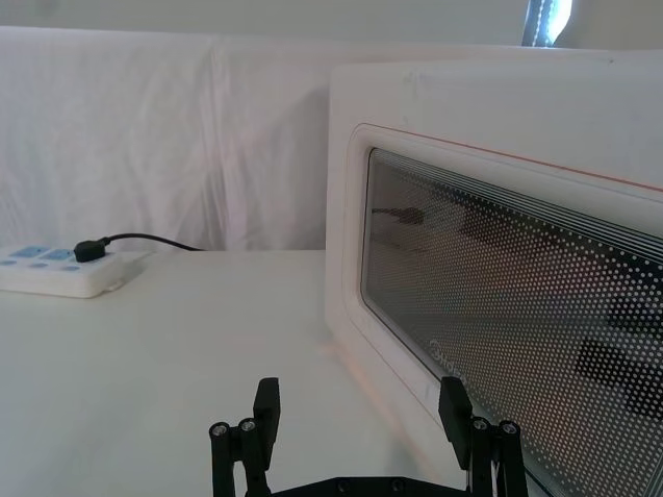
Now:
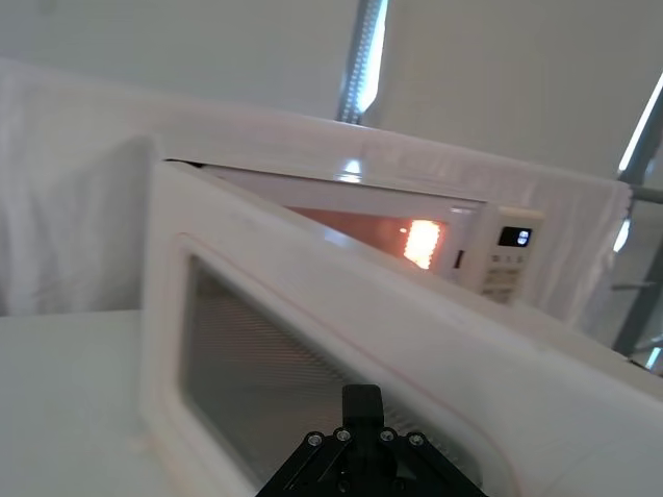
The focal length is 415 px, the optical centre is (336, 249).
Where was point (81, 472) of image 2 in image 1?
[280, 360]
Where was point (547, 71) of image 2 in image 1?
out of view
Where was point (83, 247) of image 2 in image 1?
[280, 192]
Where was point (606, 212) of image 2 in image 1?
out of view
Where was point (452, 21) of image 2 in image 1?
out of view
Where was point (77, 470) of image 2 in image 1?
[277, 358]
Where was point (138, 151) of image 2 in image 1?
[322, 99]
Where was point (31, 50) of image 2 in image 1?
[238, 29]
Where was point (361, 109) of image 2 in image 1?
[554, 35]
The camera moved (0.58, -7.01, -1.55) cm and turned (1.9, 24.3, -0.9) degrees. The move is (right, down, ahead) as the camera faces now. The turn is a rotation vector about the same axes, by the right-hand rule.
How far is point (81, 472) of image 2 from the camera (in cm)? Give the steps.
In image 1: (280, 360)
Lens distortion: small
Corrected for the turn = (280, 360) rotated by (-1.9, -24.3, 0.9) degrees = (73, 393)
Shift in y = 393 - 472 = -79 px
Pixels from centre = 393 - 249 = 144 px
Depth = (focal length * move down - pixels from centre * move ahead) / shift = (415 * (-7.01) - 144 * (-1.55)) / (-79) = (-2909.15 - (-223.2)) / (-79) = -2685.95 / (-79) = 34.0 cm
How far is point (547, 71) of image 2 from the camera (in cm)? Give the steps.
In image 1: out of view, so can't triangulate
Depth by eye ~ 115.0 cm
